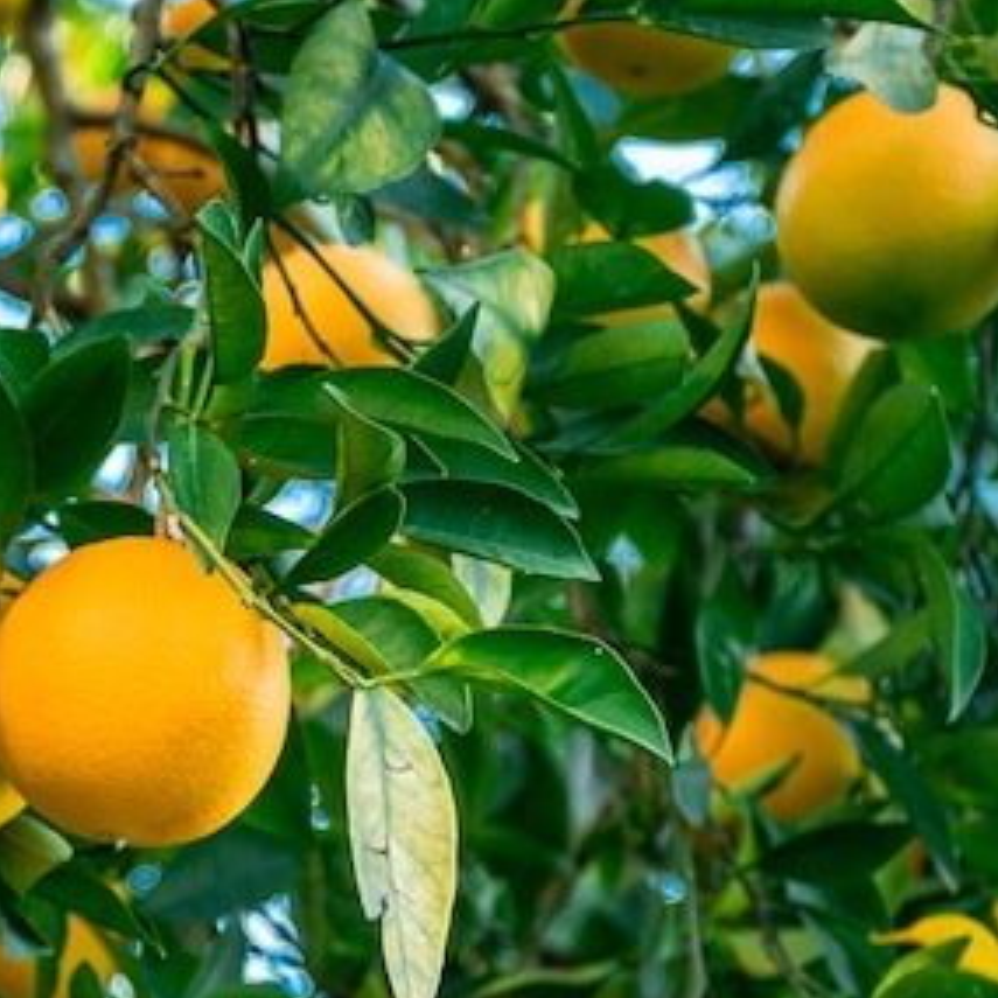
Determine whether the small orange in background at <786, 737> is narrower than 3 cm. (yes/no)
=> no
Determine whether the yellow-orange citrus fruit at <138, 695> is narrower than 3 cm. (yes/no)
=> no
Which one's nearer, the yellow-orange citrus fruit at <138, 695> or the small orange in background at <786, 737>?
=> Should be the yellow-orange citrus fruit.
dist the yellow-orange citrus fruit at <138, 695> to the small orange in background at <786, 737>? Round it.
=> Best guess: 63 cm.
